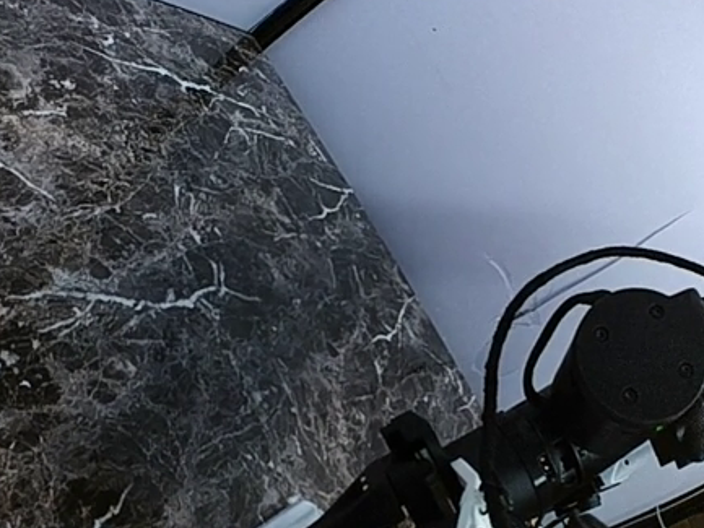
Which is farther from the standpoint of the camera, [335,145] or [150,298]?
[335,145]

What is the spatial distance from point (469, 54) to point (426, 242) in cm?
29.3

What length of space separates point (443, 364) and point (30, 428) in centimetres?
57.1

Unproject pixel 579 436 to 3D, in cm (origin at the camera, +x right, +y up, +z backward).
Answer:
(10.1, -7.5, -22.4)

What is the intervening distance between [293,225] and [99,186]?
0.818 feet

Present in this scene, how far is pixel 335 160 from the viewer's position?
88.2 centimetres

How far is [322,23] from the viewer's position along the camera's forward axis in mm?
864

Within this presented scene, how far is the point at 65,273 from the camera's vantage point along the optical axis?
306 millimetres

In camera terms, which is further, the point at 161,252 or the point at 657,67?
the point at 657,67

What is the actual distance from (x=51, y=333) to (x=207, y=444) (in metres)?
0.120

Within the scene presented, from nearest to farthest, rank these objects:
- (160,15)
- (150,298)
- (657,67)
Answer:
1. (150,298)
2. (160,15)
3. (657,67)

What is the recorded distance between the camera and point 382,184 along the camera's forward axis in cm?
85.8

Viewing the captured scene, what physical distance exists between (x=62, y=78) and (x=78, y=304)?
8.07 inches

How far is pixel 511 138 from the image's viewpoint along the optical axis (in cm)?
78.0

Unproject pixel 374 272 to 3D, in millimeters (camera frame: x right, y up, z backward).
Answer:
(29, -10, -702)

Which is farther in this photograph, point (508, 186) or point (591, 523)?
point (508, 186)

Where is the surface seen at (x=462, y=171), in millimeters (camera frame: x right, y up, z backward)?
(165, 137, -813)

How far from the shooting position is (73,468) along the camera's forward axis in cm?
24.5

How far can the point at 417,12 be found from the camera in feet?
2.638

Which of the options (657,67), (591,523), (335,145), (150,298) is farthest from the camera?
(335,145)

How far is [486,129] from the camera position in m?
0.792

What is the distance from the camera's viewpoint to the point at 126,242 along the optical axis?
36.3cm

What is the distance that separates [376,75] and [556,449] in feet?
2.326
